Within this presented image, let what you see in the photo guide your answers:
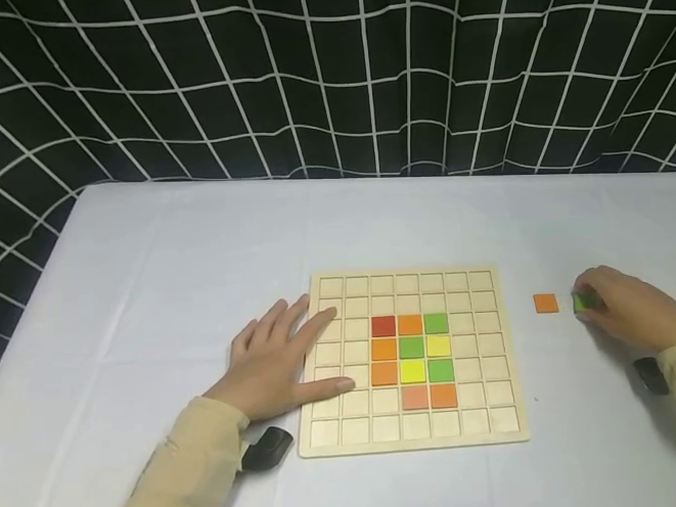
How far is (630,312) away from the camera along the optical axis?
1.395 ft

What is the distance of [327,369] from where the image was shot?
523 mm

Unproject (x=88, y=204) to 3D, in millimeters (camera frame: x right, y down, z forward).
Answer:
(-307, -70, 693)

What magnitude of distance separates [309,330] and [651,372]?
1.173 ft

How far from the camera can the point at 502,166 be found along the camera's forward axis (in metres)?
0.667

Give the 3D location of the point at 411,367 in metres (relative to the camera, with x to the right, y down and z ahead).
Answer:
(0.076, 0.133, 0.510)

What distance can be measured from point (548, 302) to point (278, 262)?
32.6cm

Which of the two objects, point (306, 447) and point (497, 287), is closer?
point (306, 447)

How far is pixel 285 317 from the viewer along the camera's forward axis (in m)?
0.554

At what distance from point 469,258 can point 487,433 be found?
225 millimetres

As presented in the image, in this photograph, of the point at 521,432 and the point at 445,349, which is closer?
the point at 521,432

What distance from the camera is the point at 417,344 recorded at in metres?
0.523

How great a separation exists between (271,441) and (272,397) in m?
0.042

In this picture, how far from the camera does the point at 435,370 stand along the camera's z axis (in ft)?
1.654

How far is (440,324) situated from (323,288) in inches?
5.68

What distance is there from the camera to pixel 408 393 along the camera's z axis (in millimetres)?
495

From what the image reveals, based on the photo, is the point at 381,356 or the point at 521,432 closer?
the point at 521,432

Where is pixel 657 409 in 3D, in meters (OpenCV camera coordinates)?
(0.320, 0.177, 0.443)

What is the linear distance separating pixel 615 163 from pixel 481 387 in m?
0.451

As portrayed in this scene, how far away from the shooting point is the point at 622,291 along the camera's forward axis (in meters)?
0.442

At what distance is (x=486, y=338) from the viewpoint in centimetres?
51.8
